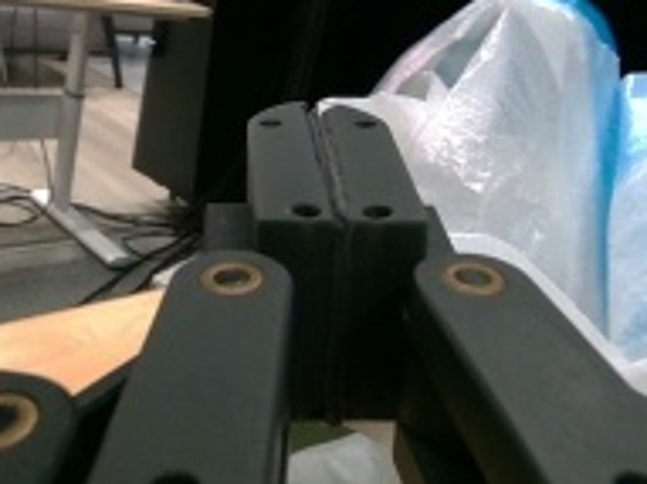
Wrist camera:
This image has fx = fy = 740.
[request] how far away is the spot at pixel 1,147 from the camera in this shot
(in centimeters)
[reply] 255.9 cm
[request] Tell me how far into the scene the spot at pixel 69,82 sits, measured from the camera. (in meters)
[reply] 2.017 m
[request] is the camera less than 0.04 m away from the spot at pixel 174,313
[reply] No
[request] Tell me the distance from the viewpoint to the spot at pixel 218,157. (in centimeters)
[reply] 200.5 cm
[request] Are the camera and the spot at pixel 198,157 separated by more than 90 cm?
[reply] Yes
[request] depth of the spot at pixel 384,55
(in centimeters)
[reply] 167.8 cm
